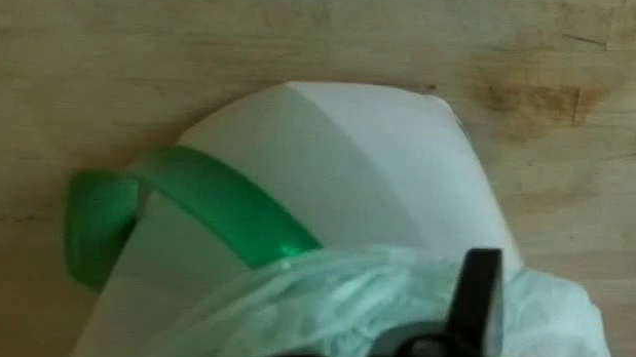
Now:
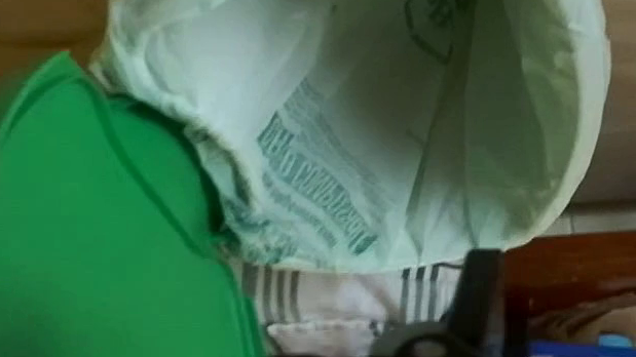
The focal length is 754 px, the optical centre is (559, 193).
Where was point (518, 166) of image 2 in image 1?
out of view
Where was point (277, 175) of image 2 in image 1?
out of view
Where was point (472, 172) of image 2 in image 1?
out of view
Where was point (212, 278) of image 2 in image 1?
out of view
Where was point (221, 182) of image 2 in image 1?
out of view
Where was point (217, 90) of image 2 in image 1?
out of view
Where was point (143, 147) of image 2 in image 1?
out of view
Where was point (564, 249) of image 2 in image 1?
out of view
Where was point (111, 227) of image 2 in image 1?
out of view
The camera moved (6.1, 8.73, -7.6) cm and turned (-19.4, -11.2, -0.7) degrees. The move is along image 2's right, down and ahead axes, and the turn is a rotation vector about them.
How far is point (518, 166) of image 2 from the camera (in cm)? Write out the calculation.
In image 1: out of view, so can't triangulate
Depth ≈ 46.2 cm
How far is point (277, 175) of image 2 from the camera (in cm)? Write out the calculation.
In image 1: out of view, so can't triangulate
Depth ≈ 39.9 cm
